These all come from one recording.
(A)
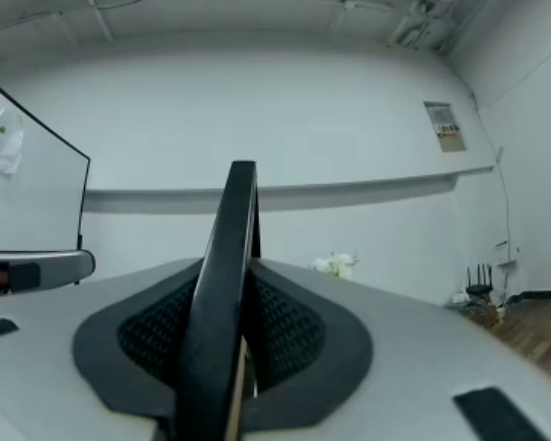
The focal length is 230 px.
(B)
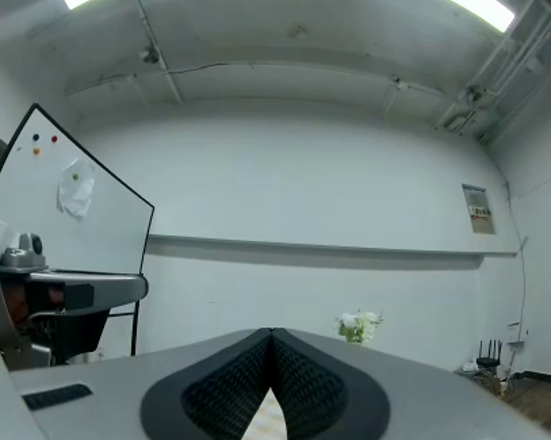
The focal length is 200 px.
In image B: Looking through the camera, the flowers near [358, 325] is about 0.59 metres away.
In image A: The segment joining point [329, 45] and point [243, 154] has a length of 1.52 metres.
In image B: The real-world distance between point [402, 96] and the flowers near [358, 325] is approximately 2.39 metres.
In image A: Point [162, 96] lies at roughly 1.48 metres from the camera.
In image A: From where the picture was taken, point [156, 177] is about 1.43 metres away.
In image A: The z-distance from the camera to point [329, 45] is 1.85 metres.
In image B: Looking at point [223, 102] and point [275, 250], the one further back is point [223, 102].
